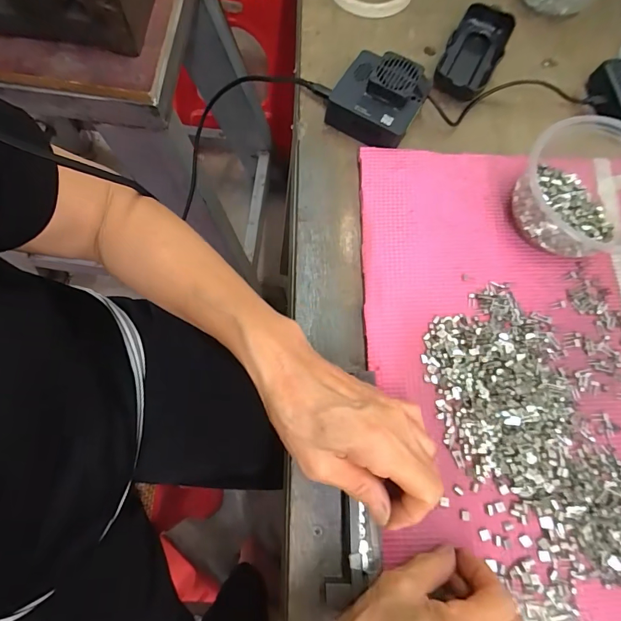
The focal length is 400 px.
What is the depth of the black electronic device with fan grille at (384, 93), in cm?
37.8
